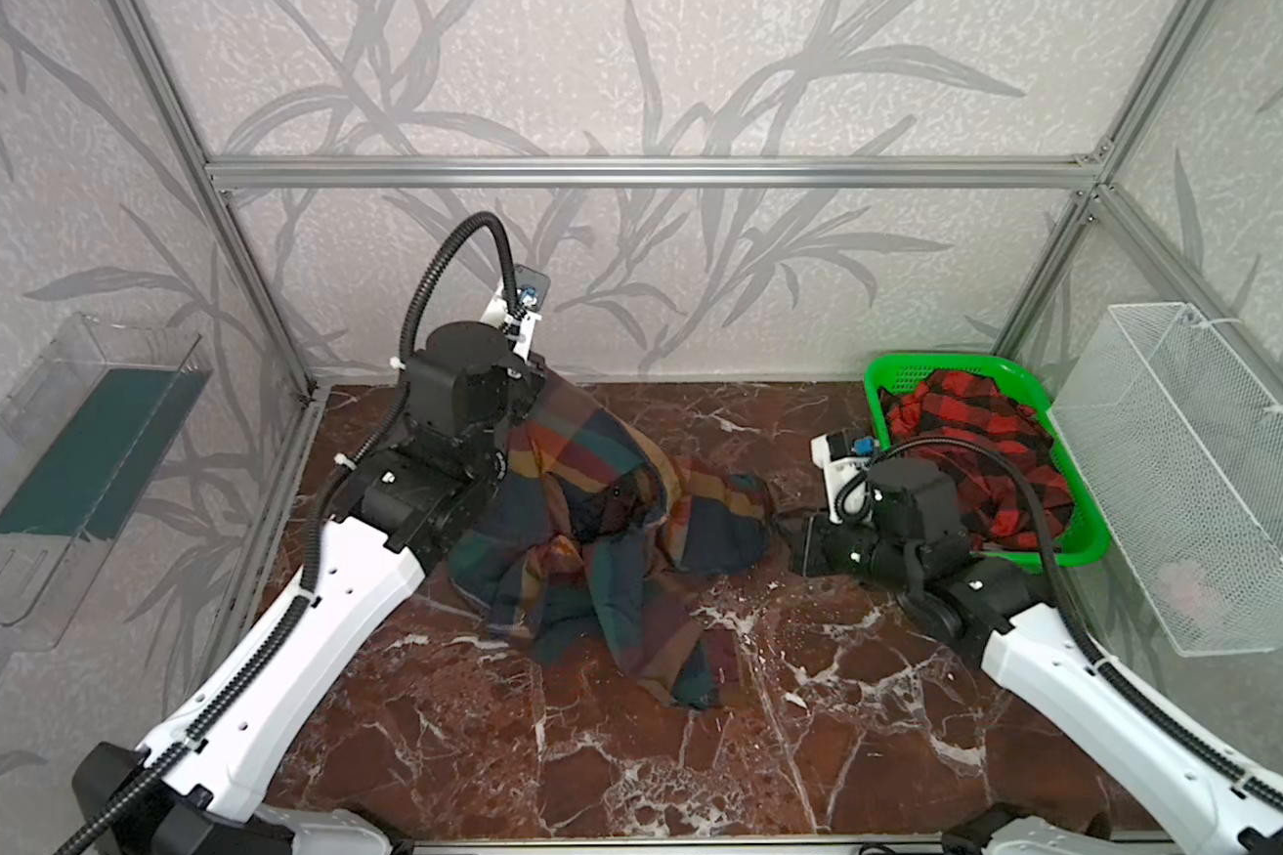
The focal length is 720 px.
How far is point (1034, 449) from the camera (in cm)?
104.4
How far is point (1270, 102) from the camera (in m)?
0.752
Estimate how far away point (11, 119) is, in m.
0.687
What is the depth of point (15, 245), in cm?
69.3
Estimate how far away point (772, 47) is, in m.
0.875
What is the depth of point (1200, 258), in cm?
84.5
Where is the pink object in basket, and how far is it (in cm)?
(1183, 585), 75.6 cm
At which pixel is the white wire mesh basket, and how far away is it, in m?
(1208, 529), 0.807 m
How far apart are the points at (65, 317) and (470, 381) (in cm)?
55.5
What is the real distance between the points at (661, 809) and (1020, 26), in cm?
100.9
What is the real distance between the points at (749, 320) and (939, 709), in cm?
64.8
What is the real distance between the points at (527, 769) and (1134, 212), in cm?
103.9
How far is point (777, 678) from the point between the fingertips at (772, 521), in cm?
23.7
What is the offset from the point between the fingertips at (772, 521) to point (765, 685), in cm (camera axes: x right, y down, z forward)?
1.3, 21.8, 10.2
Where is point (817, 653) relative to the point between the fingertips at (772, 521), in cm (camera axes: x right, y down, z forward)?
8.8, 18.7, 13.4
